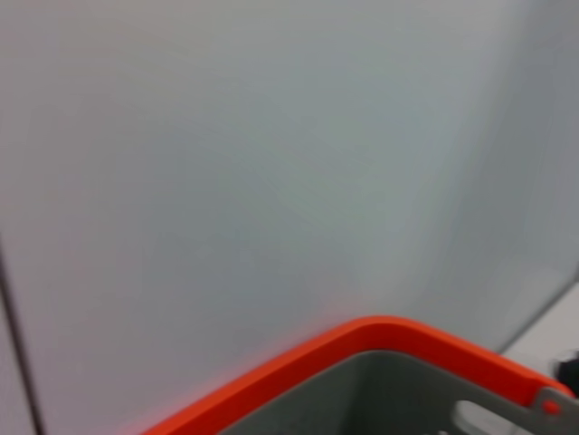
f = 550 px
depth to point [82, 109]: 21.5 cm
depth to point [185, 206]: 26.5 cm
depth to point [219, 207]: 28.1 cm
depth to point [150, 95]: 23.4 cm
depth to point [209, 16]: 24.2 cm
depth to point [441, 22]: 37.3 cm
